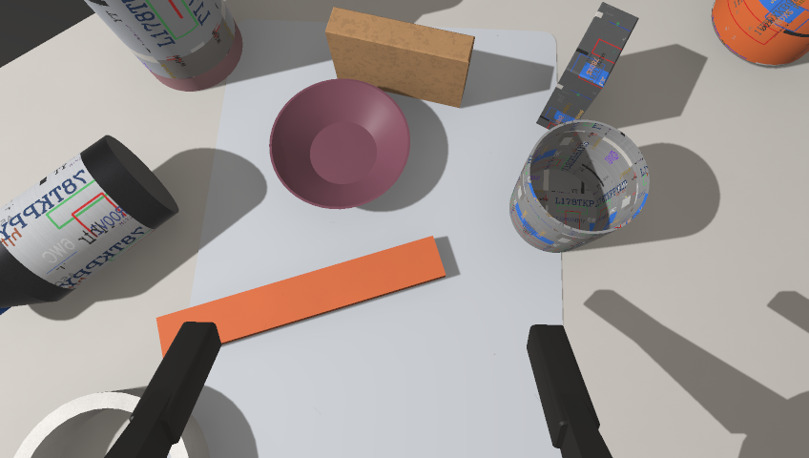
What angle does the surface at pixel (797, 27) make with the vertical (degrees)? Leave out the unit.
0
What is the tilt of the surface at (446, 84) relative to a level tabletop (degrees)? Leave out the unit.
90
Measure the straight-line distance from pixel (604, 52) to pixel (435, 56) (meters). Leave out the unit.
0.09
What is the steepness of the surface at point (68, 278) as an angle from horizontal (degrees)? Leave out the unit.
79
